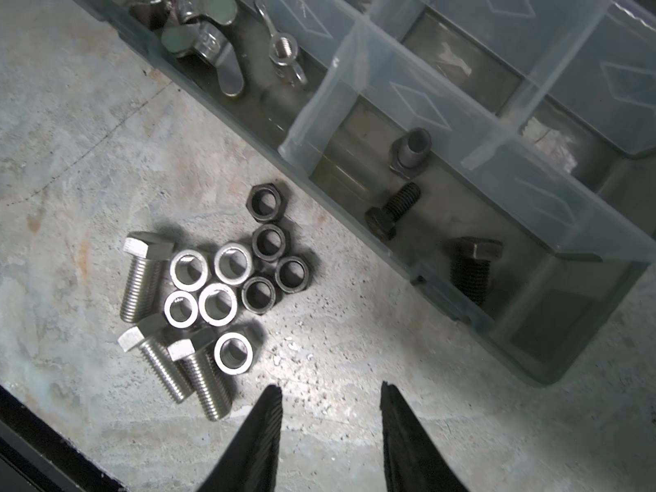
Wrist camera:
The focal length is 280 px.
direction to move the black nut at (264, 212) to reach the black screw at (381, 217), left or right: right
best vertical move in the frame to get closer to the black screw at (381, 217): up
